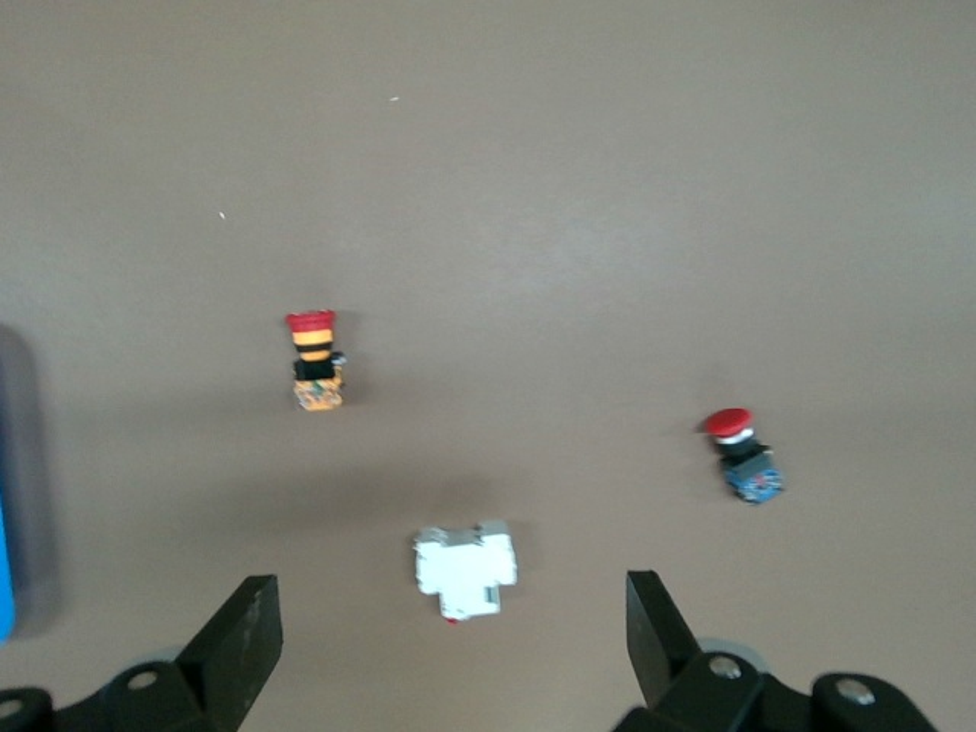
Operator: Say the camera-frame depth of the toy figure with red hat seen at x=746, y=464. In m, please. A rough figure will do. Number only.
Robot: 0.49
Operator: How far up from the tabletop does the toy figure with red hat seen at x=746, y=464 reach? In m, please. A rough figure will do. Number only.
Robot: 0.03
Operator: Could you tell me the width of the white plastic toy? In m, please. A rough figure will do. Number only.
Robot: 0.08
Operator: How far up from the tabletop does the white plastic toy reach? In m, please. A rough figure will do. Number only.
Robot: 0.04
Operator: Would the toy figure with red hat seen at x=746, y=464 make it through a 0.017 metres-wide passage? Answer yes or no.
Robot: no
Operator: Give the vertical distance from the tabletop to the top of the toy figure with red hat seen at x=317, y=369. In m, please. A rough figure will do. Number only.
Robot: 0.03
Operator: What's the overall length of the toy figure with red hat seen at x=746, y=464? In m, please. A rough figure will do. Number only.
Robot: 0.08
